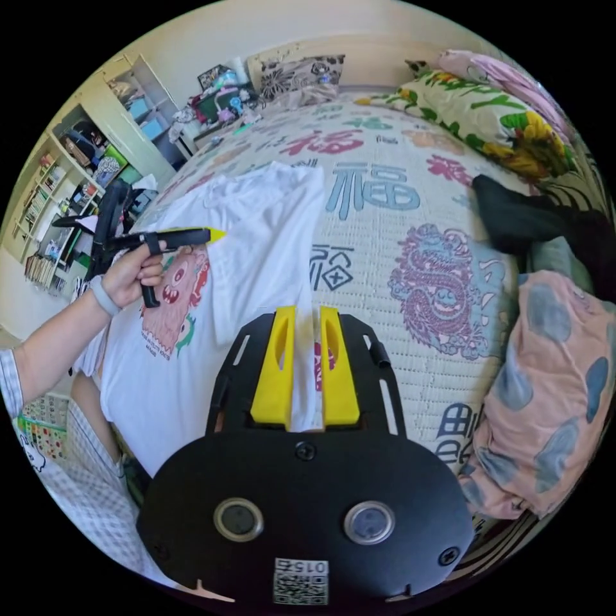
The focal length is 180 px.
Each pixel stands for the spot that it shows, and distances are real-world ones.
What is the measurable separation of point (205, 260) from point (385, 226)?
0.863ft

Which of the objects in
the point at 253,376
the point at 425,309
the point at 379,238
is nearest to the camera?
the point at 253,376

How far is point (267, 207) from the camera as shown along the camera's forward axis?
0.828 feet

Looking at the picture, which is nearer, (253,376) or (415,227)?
(253,376)

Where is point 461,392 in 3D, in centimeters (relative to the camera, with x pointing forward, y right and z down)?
(12.6, 14.7, 7.5)

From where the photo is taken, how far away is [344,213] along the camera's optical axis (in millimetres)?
219

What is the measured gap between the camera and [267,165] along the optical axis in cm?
31.7

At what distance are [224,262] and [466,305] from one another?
308 mm

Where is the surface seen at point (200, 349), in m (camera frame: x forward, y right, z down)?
(0.201, -0.136, 0.045)

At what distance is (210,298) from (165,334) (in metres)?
0.103

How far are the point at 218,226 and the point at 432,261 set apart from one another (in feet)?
1.074

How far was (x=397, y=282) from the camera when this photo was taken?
0.174m

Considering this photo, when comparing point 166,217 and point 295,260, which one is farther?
point 166,217

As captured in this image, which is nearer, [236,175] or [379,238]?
[379,238]

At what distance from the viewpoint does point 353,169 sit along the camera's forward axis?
0.821 feet

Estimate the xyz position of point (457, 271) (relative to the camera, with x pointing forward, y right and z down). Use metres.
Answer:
(0.162, 0.170, -0.049)

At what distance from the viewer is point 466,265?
0.530 ft

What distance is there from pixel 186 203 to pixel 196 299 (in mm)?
343

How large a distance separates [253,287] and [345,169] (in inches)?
10.18

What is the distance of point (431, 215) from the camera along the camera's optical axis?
0.189 metres

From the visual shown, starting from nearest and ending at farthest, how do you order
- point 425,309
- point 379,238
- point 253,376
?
point 253,376 < point 425,309 < point 379,238

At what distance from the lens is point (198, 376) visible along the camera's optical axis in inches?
7.49

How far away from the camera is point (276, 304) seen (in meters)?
0.193
